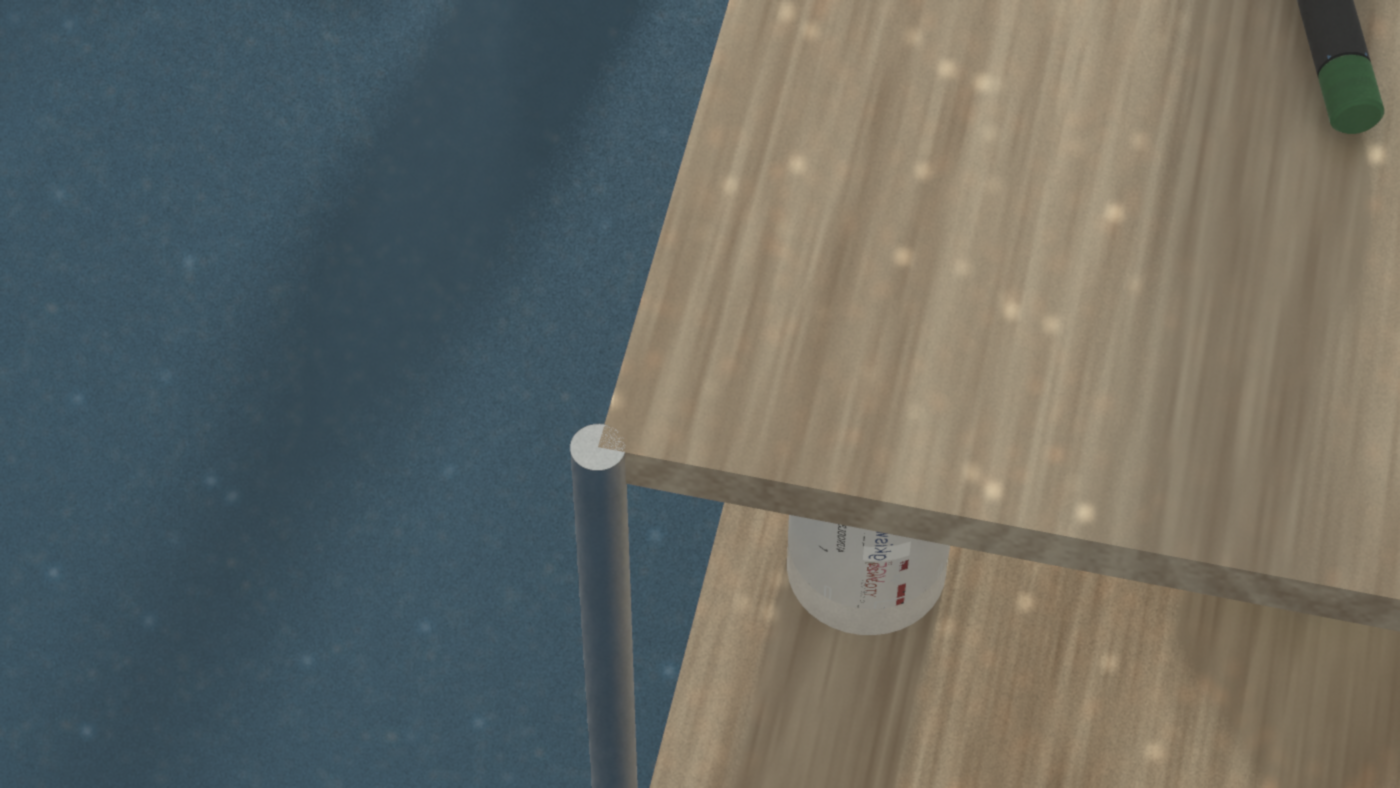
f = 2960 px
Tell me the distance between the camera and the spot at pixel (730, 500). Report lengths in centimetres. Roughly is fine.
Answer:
The depth is 63 cm.
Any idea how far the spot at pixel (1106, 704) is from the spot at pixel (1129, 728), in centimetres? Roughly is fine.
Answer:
1 cm or so.
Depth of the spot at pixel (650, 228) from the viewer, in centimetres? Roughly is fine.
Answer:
It's about 124 cm away.
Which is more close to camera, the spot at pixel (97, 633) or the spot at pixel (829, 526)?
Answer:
Looks like the spot at pixel (829, 526).
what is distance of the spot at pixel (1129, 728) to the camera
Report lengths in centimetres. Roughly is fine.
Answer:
Roughly 84 cm.
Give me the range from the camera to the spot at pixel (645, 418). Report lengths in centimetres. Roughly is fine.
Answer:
The depth is 63 cm.
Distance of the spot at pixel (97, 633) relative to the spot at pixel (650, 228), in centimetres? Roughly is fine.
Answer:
approx 28 cm
